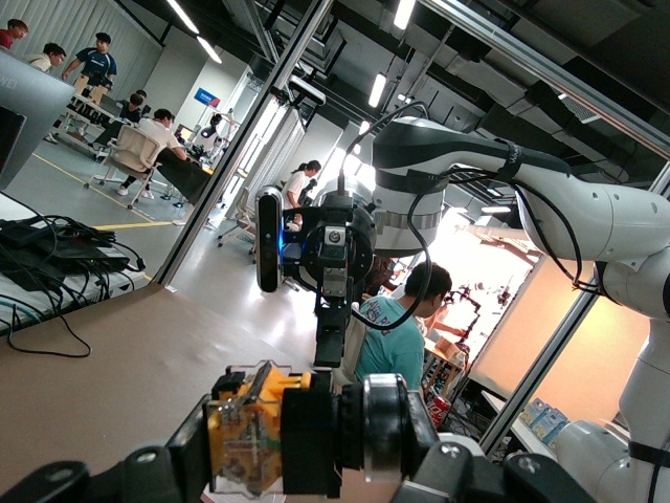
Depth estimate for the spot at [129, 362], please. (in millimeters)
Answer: 825 millimeters.
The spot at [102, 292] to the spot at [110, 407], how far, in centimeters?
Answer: 46.2 centimeters.
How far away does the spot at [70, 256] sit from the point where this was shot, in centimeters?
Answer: 100.4 centimeters.
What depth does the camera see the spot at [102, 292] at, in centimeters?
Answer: 104.8 centimeters.
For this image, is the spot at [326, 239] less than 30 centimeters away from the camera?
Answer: No.
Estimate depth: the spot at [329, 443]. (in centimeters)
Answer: 12.3 centimeters.
